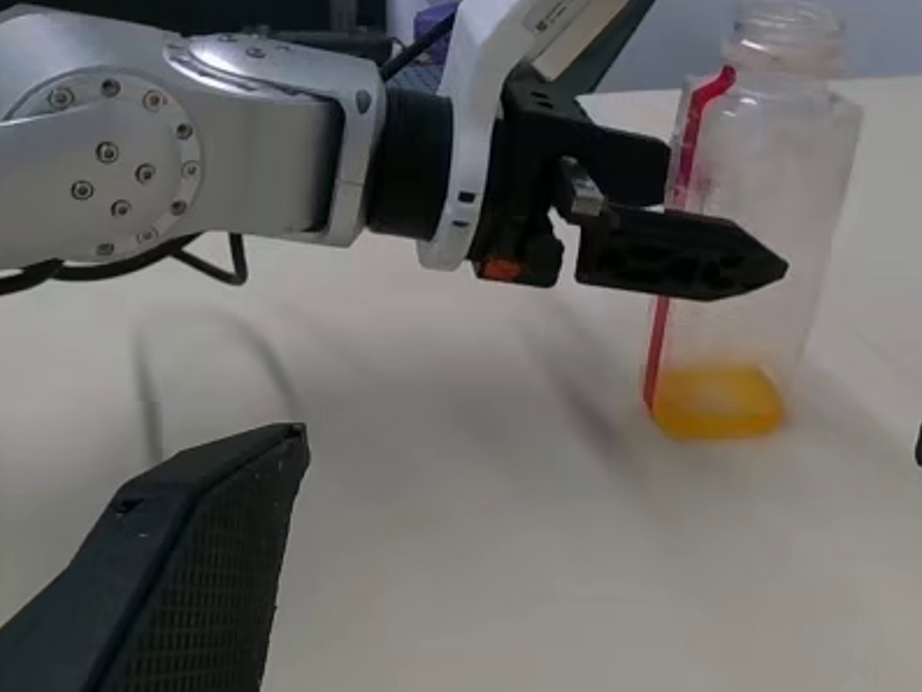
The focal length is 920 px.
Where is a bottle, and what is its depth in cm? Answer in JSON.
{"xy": [762, 138], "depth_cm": 31.1}
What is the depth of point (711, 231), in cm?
31.5
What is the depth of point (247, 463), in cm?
8.8
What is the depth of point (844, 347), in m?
0.423
